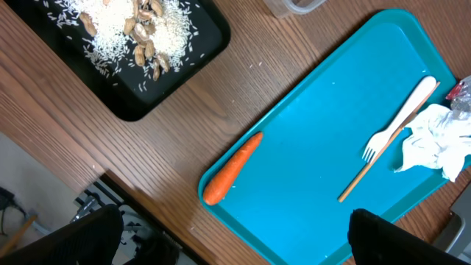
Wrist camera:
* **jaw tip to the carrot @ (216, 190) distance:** 27.1 centimeters
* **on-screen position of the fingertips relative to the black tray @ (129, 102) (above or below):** below
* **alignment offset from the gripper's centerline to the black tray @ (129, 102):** left: 15.3 centimeters and down: 3.9 centimeters
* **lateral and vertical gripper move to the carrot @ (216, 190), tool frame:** left: 3.0 centimeters and down: 16.3 centimeters
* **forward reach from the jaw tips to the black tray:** 25.5 centimeters
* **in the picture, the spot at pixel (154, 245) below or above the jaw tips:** below
